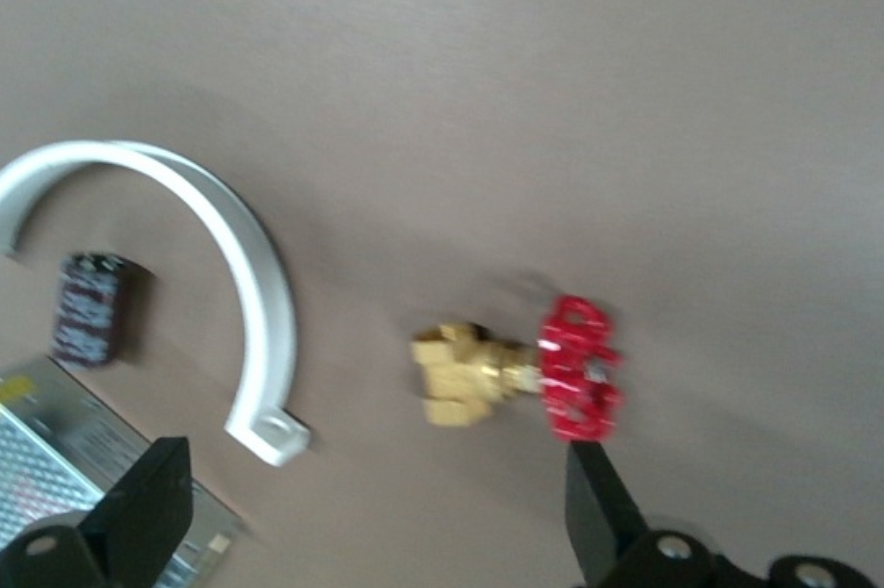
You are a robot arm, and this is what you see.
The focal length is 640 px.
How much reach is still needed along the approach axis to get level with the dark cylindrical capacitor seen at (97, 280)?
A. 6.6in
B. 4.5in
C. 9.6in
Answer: B.
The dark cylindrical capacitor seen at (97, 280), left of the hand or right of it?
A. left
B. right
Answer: A.
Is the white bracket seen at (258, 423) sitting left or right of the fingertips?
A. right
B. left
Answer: B.
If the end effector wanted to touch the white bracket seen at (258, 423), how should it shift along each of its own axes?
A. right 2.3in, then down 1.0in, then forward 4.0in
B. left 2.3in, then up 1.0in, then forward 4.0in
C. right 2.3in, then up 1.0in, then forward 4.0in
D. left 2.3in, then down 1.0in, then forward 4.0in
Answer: D.
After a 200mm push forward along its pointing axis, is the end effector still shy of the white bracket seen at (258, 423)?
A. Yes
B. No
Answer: B.
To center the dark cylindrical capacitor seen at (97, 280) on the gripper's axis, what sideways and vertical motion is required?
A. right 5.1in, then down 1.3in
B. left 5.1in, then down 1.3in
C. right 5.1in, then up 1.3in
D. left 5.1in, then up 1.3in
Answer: D.
